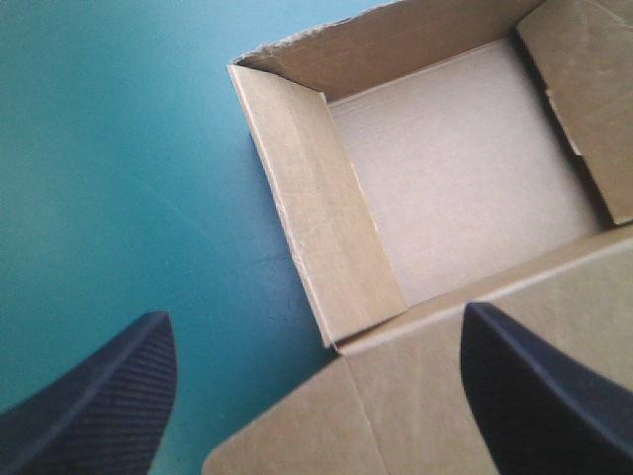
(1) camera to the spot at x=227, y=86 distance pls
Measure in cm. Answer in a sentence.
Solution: Seen from the camera, the spot at x=227, y=86 lies at a depth of 41.4 cm.
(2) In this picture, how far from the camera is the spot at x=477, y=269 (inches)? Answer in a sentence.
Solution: The distance from the camera to the spot at x=477, y=269 is 14.7 in.
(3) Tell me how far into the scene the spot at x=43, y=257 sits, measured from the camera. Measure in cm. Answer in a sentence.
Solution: The depth of the spot at x=43, y=257 is 38.5 cm.
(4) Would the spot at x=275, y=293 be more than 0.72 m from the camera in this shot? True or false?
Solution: false
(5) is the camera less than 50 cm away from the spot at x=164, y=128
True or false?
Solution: true
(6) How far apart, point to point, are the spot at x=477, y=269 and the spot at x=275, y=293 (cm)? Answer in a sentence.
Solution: The direct distance between the spot at x=477, y=269 and the spot at x=275, y=293 works out to 15.5 cm.
